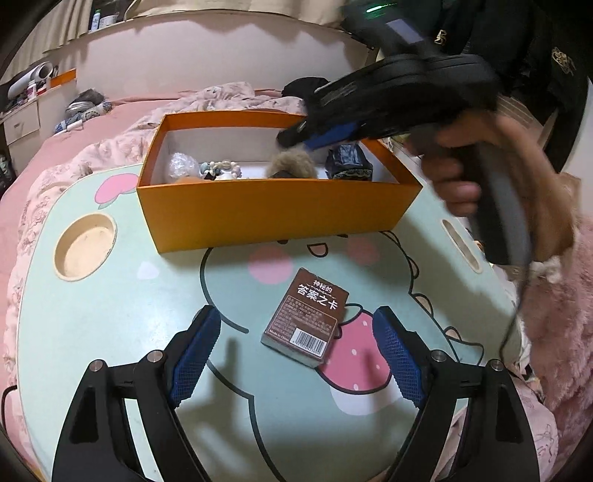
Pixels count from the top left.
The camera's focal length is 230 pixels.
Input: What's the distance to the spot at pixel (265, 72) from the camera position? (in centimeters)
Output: Depth: 102.6 centimeters.
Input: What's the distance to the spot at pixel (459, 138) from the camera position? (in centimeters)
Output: Depth: 9.3 centimeters.
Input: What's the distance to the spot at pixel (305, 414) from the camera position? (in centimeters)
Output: Depth: 10.8 centimeters.
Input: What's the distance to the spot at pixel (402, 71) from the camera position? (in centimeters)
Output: Depth: 8.1 centimeters.
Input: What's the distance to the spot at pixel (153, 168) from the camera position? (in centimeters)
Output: Depth: 14.3 centimeters.
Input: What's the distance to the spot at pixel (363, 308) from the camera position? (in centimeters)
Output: Depth: 16.5 centimeters.
